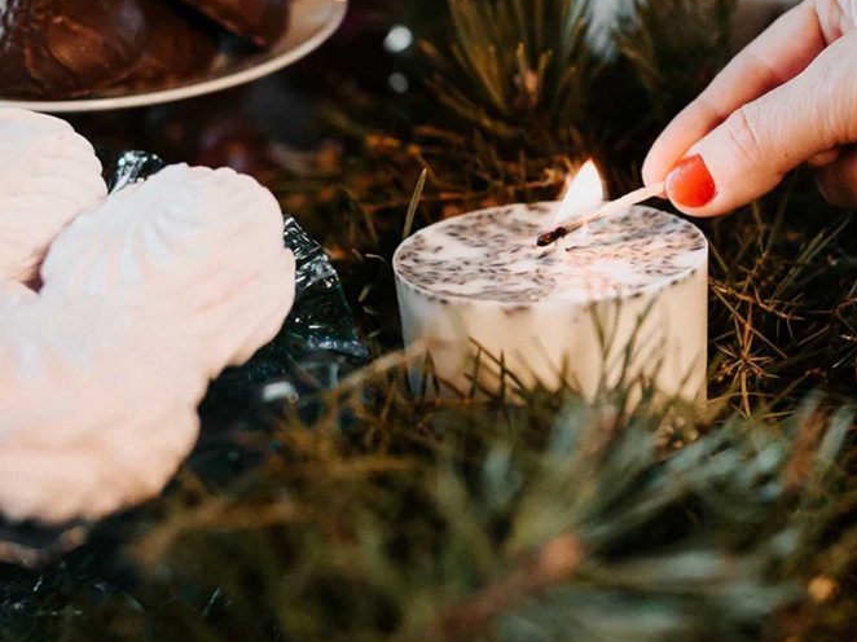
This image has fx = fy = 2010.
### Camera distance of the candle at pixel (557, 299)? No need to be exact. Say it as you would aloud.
Forty-five centimetres

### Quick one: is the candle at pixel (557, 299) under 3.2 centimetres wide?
Nope

